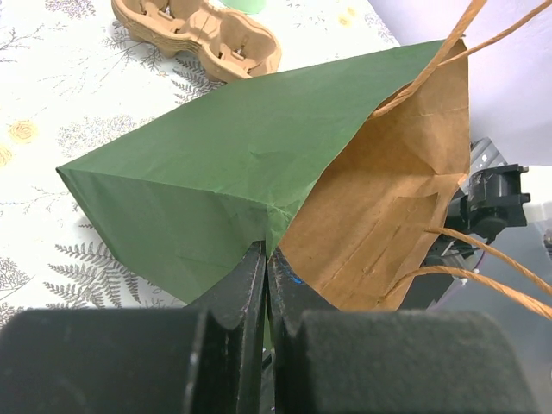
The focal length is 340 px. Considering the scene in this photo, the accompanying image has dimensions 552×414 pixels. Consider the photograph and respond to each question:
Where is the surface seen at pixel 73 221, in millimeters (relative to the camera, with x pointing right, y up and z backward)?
(-202, -11, -347)

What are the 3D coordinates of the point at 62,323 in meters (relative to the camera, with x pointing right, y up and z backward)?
(-0.020, -0.011, -0.032)

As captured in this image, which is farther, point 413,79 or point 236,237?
point 413,79

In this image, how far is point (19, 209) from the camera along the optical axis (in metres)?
0.330

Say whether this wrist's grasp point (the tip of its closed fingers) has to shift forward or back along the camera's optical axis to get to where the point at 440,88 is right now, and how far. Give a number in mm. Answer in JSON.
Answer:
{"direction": "forward", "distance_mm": 107}

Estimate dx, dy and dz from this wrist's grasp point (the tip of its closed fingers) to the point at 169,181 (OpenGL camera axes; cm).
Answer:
(-4.8, 3.2, -1.9)

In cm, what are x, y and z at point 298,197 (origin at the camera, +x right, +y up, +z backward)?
(1.0, 0.5, -11.7)

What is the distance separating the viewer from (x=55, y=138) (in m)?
0.363

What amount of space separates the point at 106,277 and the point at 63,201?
0.091m

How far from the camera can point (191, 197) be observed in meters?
0.156

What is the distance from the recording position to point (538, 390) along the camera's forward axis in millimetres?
566

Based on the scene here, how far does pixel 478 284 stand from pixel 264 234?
59.4 centimetres

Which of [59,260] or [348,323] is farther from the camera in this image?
[59,260]

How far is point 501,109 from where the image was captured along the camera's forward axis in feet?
2.236

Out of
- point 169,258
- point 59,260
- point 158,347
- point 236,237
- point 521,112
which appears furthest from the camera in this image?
point 521,112

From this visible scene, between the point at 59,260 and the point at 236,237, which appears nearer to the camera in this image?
the point at 236,237

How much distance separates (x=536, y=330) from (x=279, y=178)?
0.717 metres

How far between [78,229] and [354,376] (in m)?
0.377

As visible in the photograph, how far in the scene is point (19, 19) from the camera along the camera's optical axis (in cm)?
38.6

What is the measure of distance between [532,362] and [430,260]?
0.891 feet

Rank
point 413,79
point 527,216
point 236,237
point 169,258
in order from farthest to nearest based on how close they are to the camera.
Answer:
1. point 527,216
2. point 169,258
3. point 413,79
4. point 236,237

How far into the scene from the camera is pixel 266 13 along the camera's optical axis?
1.844 ft

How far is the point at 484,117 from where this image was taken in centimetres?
71.2

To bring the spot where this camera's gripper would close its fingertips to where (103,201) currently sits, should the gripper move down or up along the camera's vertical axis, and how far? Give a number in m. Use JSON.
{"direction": "up", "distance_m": 0.024}

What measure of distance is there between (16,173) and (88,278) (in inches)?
5.05

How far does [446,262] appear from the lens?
0.546 metres

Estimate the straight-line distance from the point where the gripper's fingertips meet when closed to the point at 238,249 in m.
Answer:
0.013
